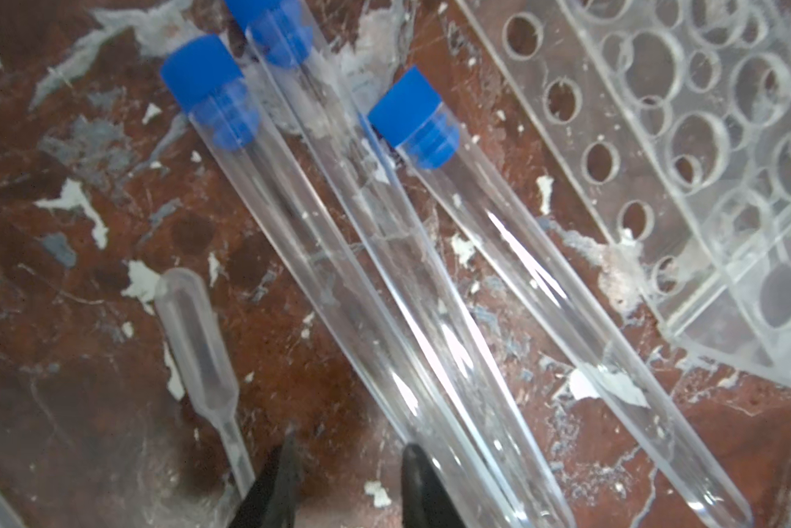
Input: Tell me how far into the scene the pipette at (180, 301) sits, measured from the camera. (in inches) Return JSON.
Output: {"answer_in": 4.0}
Input: need width of the blue cap at (408, 117)
(in inches) Return JSON.
Output: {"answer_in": 0.8}
Input: Where along the depth axis is the racked tube at (200, 74), counting from the camera, in inches? Return JSON.
Output: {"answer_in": 3.5}
Input: What depth does the camera see the blue cap at (408, 117) at, in inches? Return JSON.
Output: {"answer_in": 3.8}
